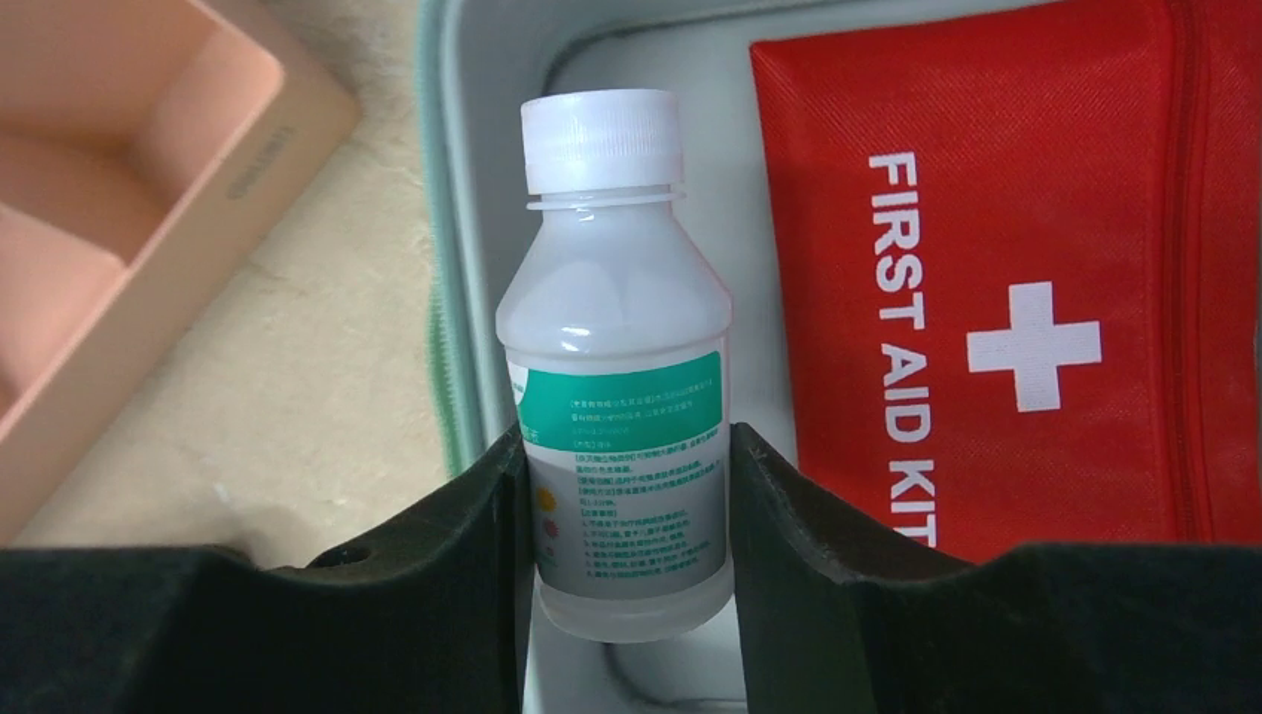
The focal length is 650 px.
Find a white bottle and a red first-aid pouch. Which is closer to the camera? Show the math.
White bottle: pixel (615, 308), depth ~ 10.7 cm
Red first-aid pouch: pixel (1014, 152), depth ~ 17.7 cm
Compare the depths: 10.7 < 17.7
Answer: white bottle
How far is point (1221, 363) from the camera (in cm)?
17.9
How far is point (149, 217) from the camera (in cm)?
22.5
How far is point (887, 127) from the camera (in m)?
0.181
